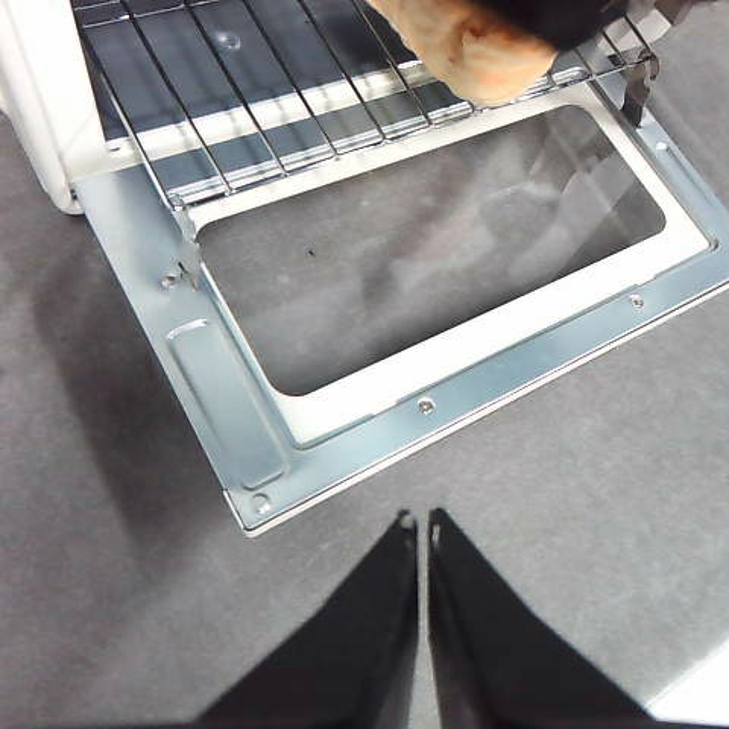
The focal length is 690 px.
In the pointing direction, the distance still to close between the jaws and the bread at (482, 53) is 5 inches.
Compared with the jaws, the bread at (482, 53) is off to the right.
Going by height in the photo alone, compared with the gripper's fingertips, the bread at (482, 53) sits higher.
